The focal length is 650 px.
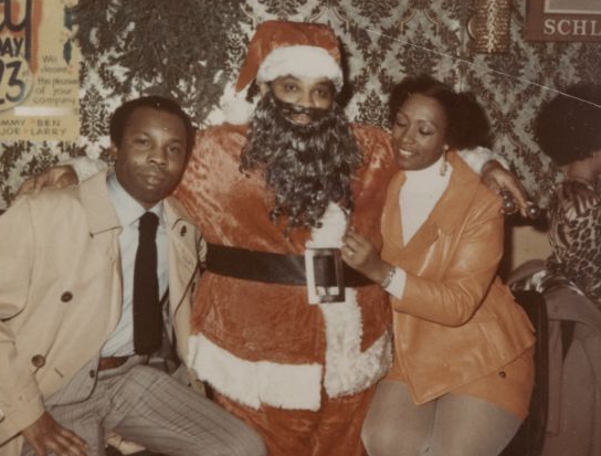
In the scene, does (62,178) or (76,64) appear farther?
(76,64)

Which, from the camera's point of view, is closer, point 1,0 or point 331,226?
point 331,226

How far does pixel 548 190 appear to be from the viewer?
336 cm

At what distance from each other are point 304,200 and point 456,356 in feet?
2.40

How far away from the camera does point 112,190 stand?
2.11m

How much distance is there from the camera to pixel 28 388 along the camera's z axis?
1856 mm

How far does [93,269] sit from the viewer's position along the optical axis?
1984mm

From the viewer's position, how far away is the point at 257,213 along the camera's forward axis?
84.7 inches

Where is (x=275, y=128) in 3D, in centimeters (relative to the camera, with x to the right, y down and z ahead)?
(-8, -33, 214)

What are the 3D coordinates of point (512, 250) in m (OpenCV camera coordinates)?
(1.06, 0.11, 3.30)

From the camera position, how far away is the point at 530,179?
3347 mm

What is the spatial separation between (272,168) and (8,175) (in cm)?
159

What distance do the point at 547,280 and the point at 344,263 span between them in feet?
4.57

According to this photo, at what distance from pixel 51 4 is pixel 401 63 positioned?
5.44ft

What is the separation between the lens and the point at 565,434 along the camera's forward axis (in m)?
2.92

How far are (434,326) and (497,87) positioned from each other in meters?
1.56

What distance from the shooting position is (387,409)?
222 cm

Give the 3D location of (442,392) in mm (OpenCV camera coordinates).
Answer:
(472, 548, 2176)

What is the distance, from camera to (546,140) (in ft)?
10.9

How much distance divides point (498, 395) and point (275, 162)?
107cm
